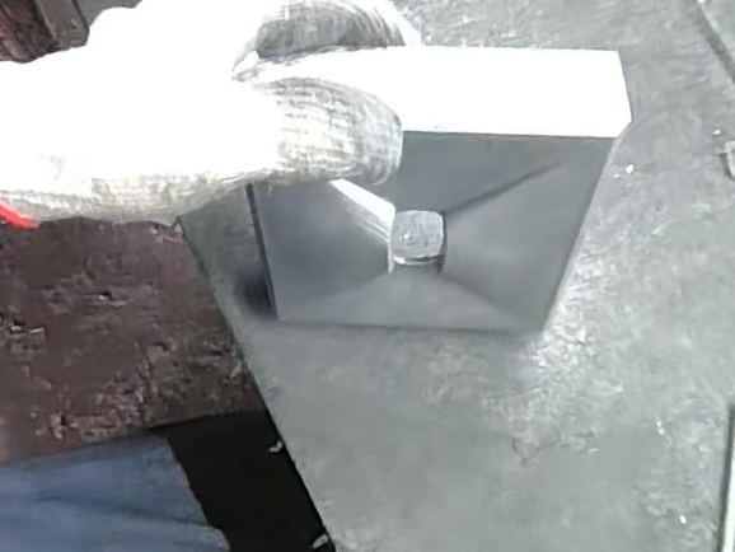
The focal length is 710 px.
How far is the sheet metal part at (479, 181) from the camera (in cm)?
28.6
